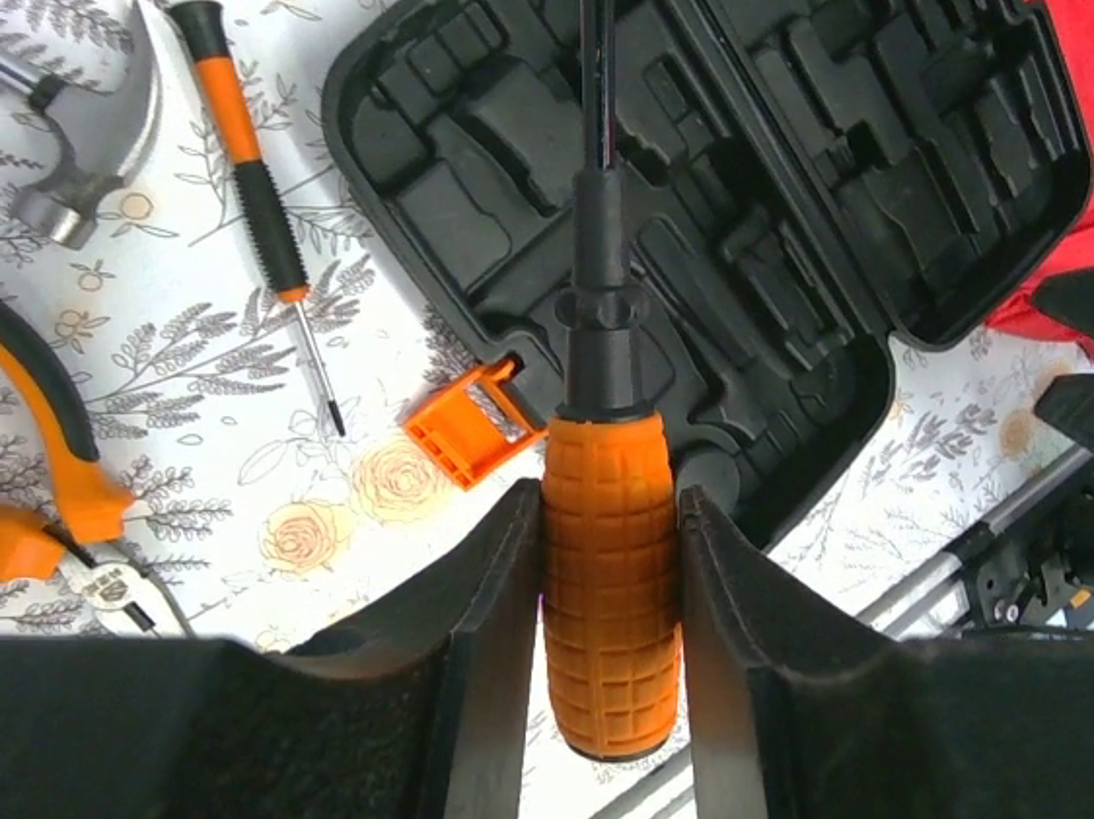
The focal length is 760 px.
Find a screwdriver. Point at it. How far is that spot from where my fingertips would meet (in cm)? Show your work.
Where the fingertips would meet: at (608, 496), depth ≈ 14.9 cm
Screwdriver: at (201, 22), depth ≈ 23.1 cm
Forward = object depth − fingertip depth = 23.1 − 14.9 = 8.2 cm
Right of the fingertips ≈ -12.8 cm
Down from the fingertips ≈ -13.6 cm
Straight-line distance = √(forward² + right² + down²) = √(8.2² + (-12.8)² + (-13.6)²) = 20.4 cm
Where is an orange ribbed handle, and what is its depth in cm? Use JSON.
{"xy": [612, 557], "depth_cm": 12.6}
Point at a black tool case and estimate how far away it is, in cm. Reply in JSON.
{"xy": [853, 152], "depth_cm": 35.0}
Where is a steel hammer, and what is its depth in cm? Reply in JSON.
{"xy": [106, 129], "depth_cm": 22.1}
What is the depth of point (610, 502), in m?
0.125
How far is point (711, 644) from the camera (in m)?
0.078
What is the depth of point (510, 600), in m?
0.093
